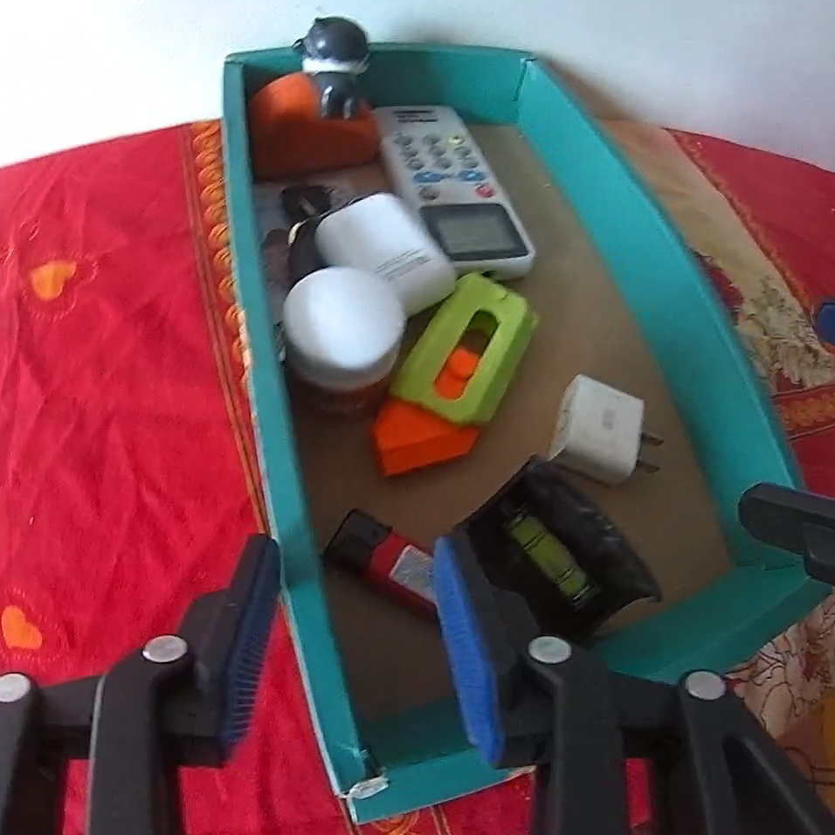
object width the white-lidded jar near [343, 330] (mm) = 37
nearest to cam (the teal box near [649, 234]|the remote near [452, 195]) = teal box
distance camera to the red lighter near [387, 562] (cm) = 17
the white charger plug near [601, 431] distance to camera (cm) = 19
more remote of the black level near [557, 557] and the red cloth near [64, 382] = red cloth
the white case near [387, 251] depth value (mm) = 206
